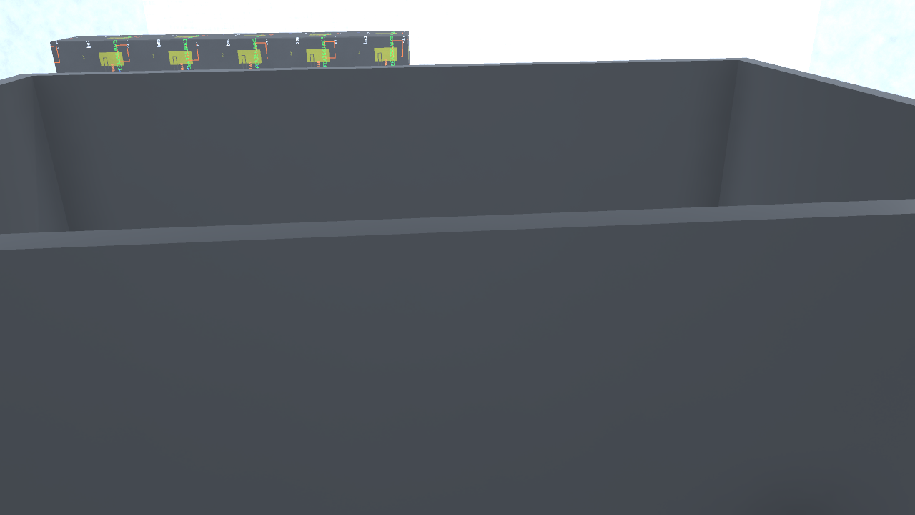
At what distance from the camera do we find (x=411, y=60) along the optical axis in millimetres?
862

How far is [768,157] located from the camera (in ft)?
1.78

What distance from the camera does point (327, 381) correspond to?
0.23 meters

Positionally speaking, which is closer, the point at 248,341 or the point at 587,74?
the point at 248,341

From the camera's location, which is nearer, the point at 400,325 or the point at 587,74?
the point at 400,325

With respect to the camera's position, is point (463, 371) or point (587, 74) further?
point (587, 74)

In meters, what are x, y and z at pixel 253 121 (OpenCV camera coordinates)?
(-0.168, -0.112, 0.570)

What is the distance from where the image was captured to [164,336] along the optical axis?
0.702 feet

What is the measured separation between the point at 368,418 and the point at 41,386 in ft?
0.34

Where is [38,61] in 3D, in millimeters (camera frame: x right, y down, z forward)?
(-2031, -950, 3357)

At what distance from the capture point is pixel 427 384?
0.750ft

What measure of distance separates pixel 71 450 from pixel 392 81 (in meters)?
0.41

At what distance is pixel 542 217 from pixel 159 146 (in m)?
0.45

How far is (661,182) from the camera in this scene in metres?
0.62

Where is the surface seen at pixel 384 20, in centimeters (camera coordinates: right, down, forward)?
(-8.8, -28.9, 84.5)

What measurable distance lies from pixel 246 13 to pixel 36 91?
356 millimetres

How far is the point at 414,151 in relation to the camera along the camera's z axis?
1.939 feet

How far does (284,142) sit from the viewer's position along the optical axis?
0.58 meters

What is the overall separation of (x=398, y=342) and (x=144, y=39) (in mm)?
502

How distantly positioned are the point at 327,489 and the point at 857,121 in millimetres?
392

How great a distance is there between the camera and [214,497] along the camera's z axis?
23.9cm
